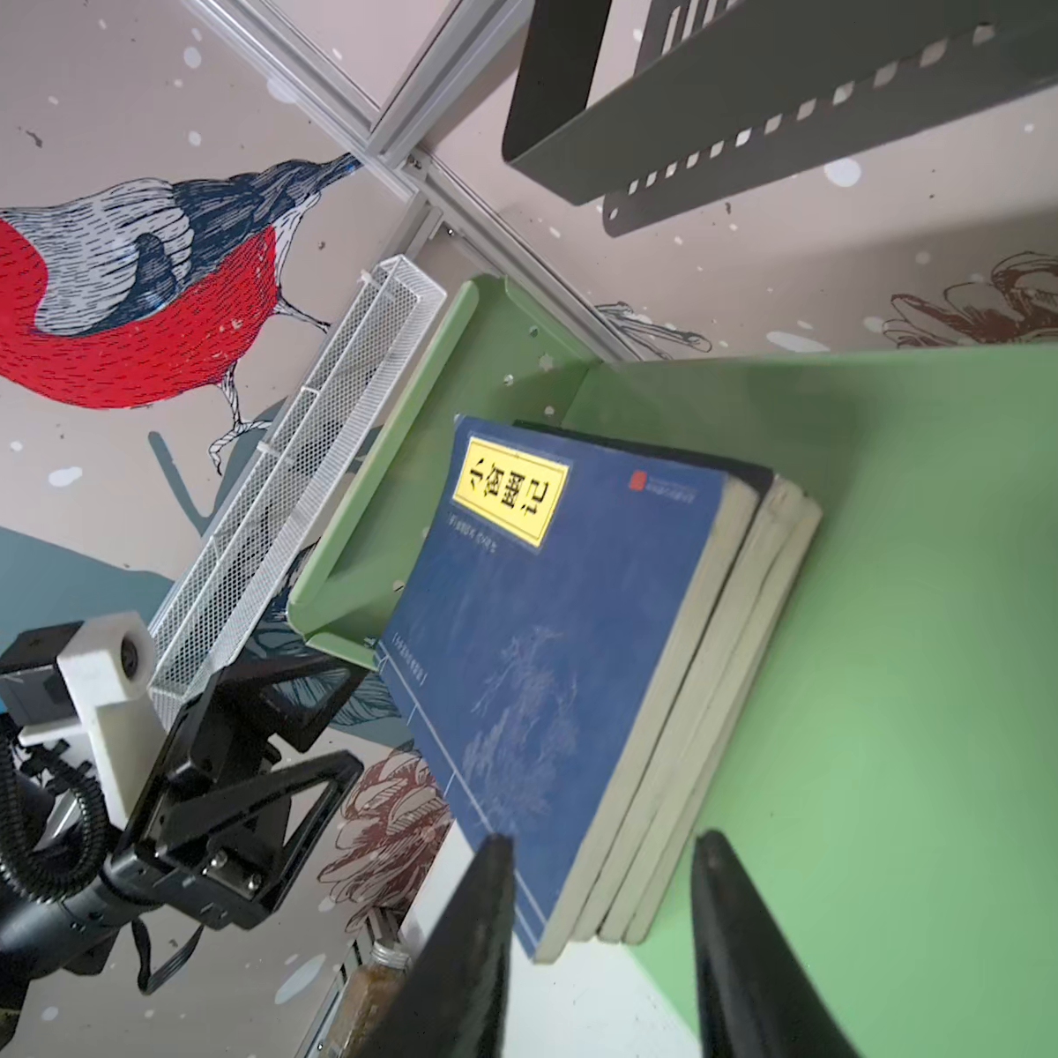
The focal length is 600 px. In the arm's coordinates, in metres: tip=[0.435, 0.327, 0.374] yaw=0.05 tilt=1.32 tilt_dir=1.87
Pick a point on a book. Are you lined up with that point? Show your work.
Book: pixel (584, 541)
Going straight down, the gripper lands at: (838, 936)
Offset right in the picture: about -0.036 m
Offset up in the picture: about 0.104 m
Picture right, in the arm's axes = (cos(yaw), sin(yaw)) = (cos(0.05), sin(0.05)) = (0.999, 0.050)
Picture up, in the arm's axes = (-sin(yaw), cos(yaw)) = (-0.050, 0.999)
Move = offset right * picture right + offset up * picture up = -0.036 * (0.999, 0.050) + 0.104 * (-0.050, 0.999) = (-0.041, 0.102) m
Target = tip + move = (0.435, 0.327) + (-0.041, 0.102) = (0.394, 0.429) m
Distance to move = sqrt((-0.041)^2 + 0.102^2) = 0.110 m
Lined up (within 0.02 m)? 0.110 >= 0.02, so no
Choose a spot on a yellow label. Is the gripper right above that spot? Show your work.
Yellow label: pixel (508, 487)
Going straight down, the gripper lands at: (838, 936)
Offset right in the picture: about -0.076 m
Offset up in the picture: about 0.154 m
Picture right, in the arm's axes = (cos(yaw), sin(yaw)) = (cos(0.05), sin(0.05)) = (0.999, 0.050)
Picture up, in the arm's axes = (-sin(yaw), cos(yaw)) = (-0.050, 0.999)
Move = offset right * picture right + offset up * picture up = -0.076 * (0.999, 0.050) + 0.154 * (-0.050, 0.999) = (-0.084, 0.150) m
Target = tip + move = (0.435, 0.327) + (-0.084, 0.150) = (0.351, 0.477) m
Distance to move = sqrt((-0.084)^2 + 0.150^2) = 0.172 m
Lined up (within 0.02 m)? 0.172 >= 0.02, so no
